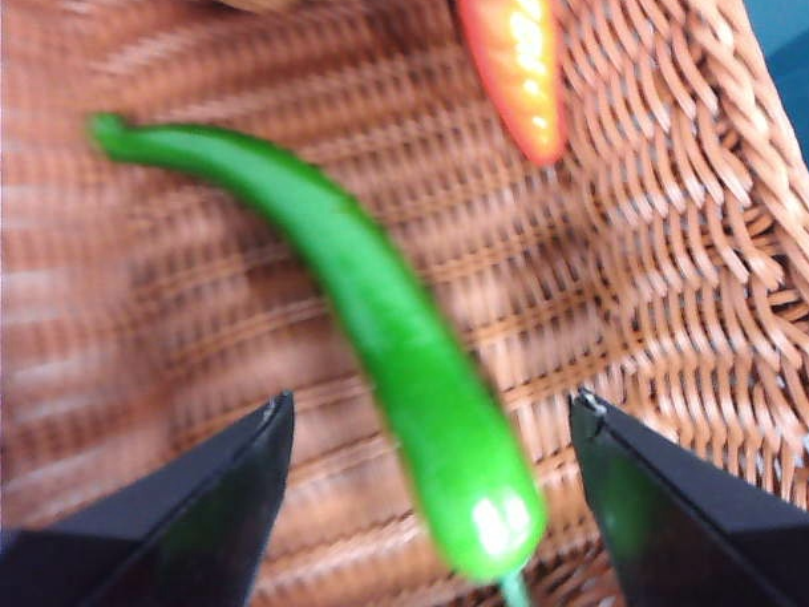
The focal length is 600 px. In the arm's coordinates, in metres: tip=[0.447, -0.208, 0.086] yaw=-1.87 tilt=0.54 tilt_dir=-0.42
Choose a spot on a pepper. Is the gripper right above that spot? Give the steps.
Pepper: at (360, 310)
Spot straight below the gripper: (432, 427)
Error right in the picture ≈ -0.018 m
Error up in the picture ≈ 0.030 m
Picture right, in the arm's axes = (cos(yaw), sin(yaw)) = (cos(-1.87), sin(-1.87)) = (-0.295, -0.956)
Picture up, in the arm's axes = (-sin(yaw), cos(yaw)) = (0.956, -0.295)
Move = error right × picture right + error up × picture up = -0.018 × (-0.295, -0.956) + 0.030 × (0.956, -0.295) = (0.034, 0.008) m
Goal = tip + move = (0.447, -0.208) + (0.034, 0.008) = (0.481, -0.200) m
Length of the move = √(0.034² + 0.008²) = 0.035 m
Lined up (within 0.02 m)? 0.035 ≥ 0.02, so no
